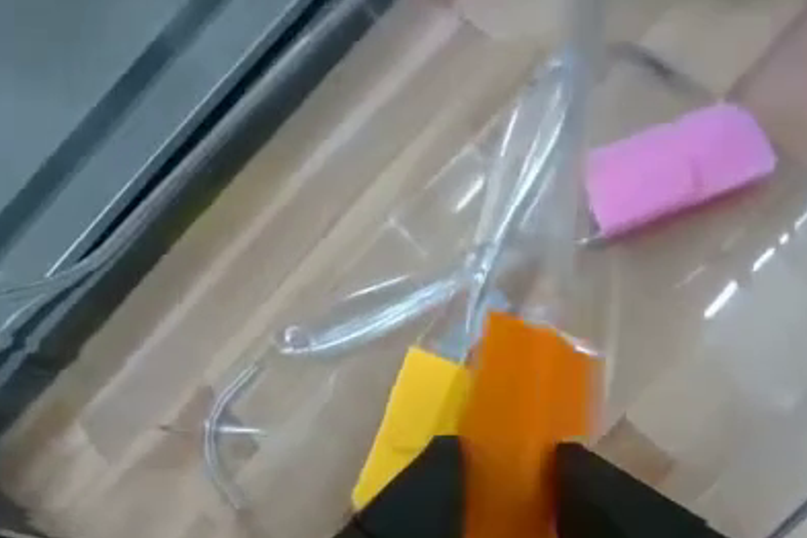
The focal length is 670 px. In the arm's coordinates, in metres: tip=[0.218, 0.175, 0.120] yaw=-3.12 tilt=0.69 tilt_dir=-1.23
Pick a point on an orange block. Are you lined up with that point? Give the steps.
Orange block: at (516, 489)
Going straight down, the gripper lands at: (508, 471)
Error right in the picture ≈ 0.003 m
Error up in the picture ≈ -0.005 m
Picture right, in the arm's axes = (cos(yaw), sin(yaw)) = (cos(-3.12), sin(-3.12)) = (-1.000, -0.022)
Picture up, in the arm's axes = (-sin(yaw), cos(yaw)) = (0.022, -1.000)
Move = error right × picture right + error up × picture up = 0.003 × (-1.000, -0.022) + (-0.005) × (0.022, -1.000) = (-0.003, 0.005) m
Target = tip + move = (0.218, 0.175) + (-0.003, 0.005) = (0.215, 0.180) m
Length of the move = √((-0.003)² + 0.005²) = 0.006 m
Lined up (within 0.02 m)? 0.006 < 0.02, so yes
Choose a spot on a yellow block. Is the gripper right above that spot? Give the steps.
Yellow block: at (411, 417)
Going straight down, the gripper lands at: (508, 471)
Error right in the picture ≈ -0.056 m
Error up in the picture ≈ 0.037 m
Picture right, in the arm's axes = (cos(yaw), sin(yaw)) = (cos(-3.12), sin(-3.12)) = (-1.000, -0.022)
Picture up, in the arm's axes = (-sin(yaw), cos(yaw)) = (0.022, -1.000)
Move = error right × picture right + error up × picture up = -0.056 × (-1.000, -0.022) + 0.037 × (0.022, -1.000) = (0.057, -0.036) m
Target = tip + move = (0.218, 0.175) + (0.057, -0.036) = (0.275, 0.139) m
Length of the move = √(0.057² + (-0.036)²) = 0.067 m
Lined up (within 0.02 m)? 0.067 ≥ 0.02, so no
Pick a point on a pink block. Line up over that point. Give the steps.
Pink block: at (676, 165)
Going straight down, the gripper lands at: (508, 471)
Error right in the picture ≈ 0.046 m
Error up in the picture ≈ 0.123 m
Picture right, in the arm's axes = (cos(yaw), sin(yaw)) = (cos(-3.12), sin(-3.12)) = (-1.000, -0.022)
Picture up, in the arm's axes = (-sin(yaw), cos(yaw)) = (0.022, -1.000)
Move = error right × picture right + error up × picture up = 0.046 × (-1.000, -0.022) + 0.123 × (0.022, -1.000) = (-0.043, -0.124) m
Target = tip + move = (0.218, 0.175) + (-0.043, -0.124) = (0.175, 0.051) m
Length of the move = √((-0.043)² + (-0.124)²) = 0.131 m
Lined up already (within 0.02 m)? 0.131 ≥ 0.02, so no
